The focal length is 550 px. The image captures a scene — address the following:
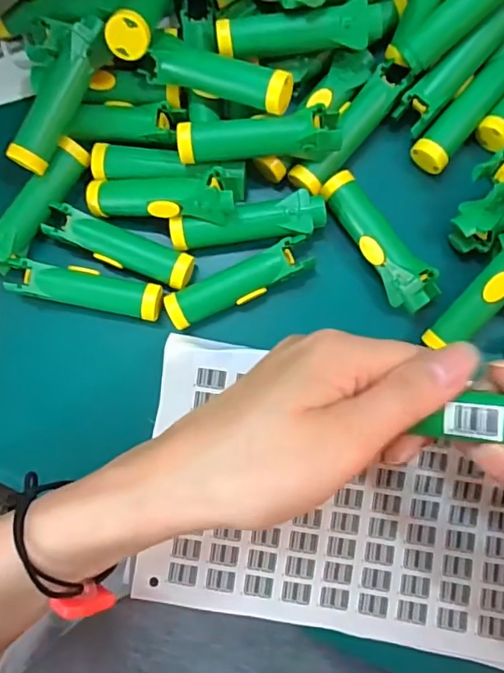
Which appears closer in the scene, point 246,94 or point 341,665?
point 246,94

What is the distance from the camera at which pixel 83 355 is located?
0.315 meters

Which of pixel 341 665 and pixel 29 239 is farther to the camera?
pixel 341 665

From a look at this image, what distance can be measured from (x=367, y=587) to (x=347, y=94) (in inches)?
10.14

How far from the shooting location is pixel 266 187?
308 mm

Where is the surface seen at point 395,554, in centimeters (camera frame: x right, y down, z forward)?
(7.5, 11.4, 28.4)

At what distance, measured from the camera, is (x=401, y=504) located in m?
0.286

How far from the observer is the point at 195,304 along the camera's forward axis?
0.286 meters

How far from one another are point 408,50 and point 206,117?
10.6cm

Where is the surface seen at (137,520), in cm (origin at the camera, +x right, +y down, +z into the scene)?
(-3.9, 6.3, 18.5)

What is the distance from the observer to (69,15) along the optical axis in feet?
0.959

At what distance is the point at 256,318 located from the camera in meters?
0.310

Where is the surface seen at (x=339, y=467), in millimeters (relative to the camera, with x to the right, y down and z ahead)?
(28, 43, 177)

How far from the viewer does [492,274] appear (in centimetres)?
26.9

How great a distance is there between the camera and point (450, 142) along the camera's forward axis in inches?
11.42

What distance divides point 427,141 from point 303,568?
0.760 feet

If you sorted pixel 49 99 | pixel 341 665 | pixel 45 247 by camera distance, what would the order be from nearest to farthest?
pixel 49 99 < pixel 45 247 < pixel 341 665

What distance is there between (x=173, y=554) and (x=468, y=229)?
225 mm

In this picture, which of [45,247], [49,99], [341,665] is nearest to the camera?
[49,99]

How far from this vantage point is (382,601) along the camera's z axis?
28.2cm

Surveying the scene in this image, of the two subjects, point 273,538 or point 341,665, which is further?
point 341,665

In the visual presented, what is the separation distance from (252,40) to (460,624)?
31.3cm

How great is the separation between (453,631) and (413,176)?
24.0cm
